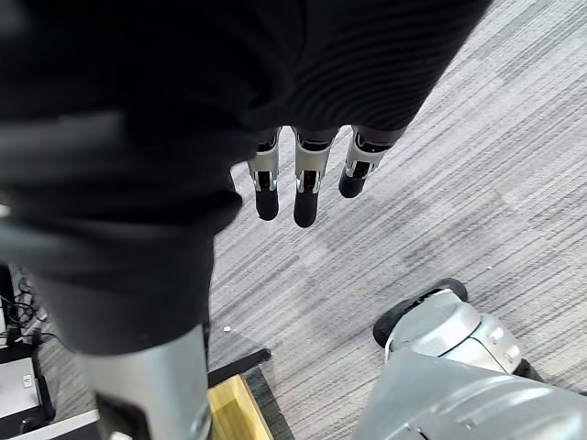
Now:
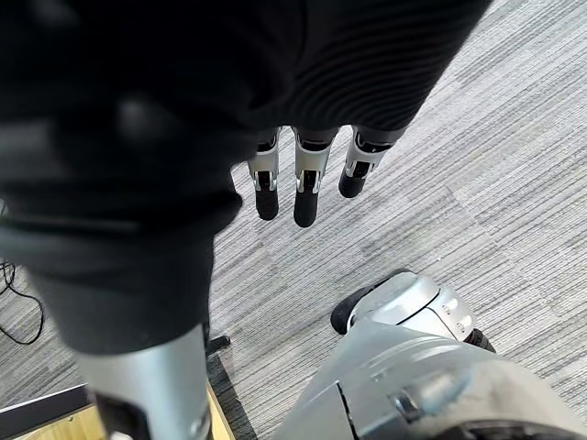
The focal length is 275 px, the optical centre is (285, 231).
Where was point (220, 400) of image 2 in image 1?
[263, 412]
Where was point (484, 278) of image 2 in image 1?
[542, 286]
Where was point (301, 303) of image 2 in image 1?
[341, 316]
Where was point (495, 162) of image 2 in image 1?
[548, 161]
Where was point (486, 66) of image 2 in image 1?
[531, 59]
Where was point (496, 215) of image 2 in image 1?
[553, 218]
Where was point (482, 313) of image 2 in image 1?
[542, 324]
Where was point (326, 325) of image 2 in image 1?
[368, 339]
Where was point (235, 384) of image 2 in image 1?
[277, 397]
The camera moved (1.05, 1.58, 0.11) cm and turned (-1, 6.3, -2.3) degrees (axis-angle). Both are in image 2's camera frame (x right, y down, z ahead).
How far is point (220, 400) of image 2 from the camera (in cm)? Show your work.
In image 1: (263, 412)
Lens distortion: small
Corrected for the turn = (263, 412) rotated by (1, -6.3, 2.3) degrees = (225, 406)
Parallax in y = 406 - 400 = 6 px, too small to triangulate
Depth by eye: about 56.8 cm
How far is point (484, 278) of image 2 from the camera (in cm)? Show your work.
In image 1: (542, 286)
Lens distortion: small
Corrected for the turn = (542, 286) rotated by (1, -6.3, 2.3) degrees = (488, 285)
Parallax in y = 285 - 278 = 7 px, too small to triangulate
Depth by eye: about 46.0 cm
